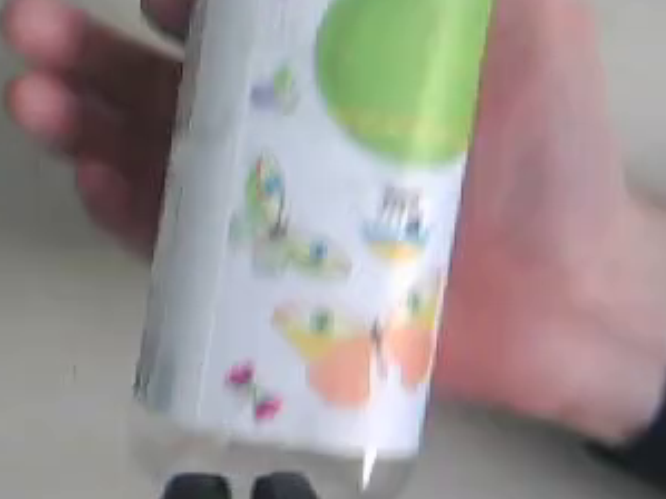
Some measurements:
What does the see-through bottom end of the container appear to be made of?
Clear plastic or glass
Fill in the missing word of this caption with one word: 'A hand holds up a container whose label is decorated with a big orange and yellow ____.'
Butterfly
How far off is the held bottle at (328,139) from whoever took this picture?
About 184 millimetres
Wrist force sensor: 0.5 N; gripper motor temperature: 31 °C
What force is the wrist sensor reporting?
0.5 N
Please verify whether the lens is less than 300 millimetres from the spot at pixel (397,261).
Yes
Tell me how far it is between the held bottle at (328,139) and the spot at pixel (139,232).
About 85 millimetres
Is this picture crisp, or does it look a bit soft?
Soft and somewhat blurry
